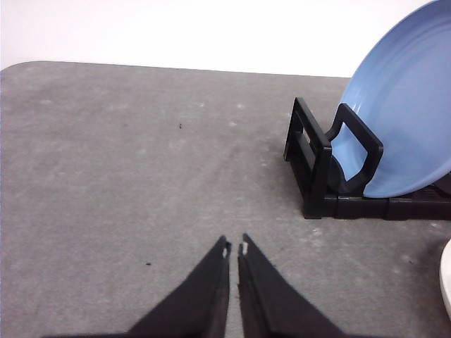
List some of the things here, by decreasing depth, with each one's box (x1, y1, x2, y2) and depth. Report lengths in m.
1. white plate: [332, 0, 451, 198], 0.348 m
2. black dish rack: [284, 97, 451, 220], 0.299 m

